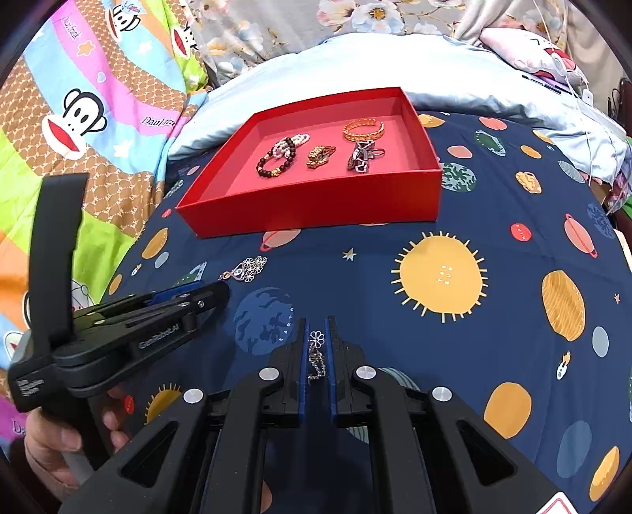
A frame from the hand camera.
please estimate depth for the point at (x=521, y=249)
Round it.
14 centimetres
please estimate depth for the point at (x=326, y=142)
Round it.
30 centimetres
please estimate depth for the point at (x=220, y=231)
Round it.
23 centimetres
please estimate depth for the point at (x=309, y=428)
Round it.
12 centimetres
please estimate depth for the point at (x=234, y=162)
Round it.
30 centimetres
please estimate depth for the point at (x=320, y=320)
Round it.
16 centimetres
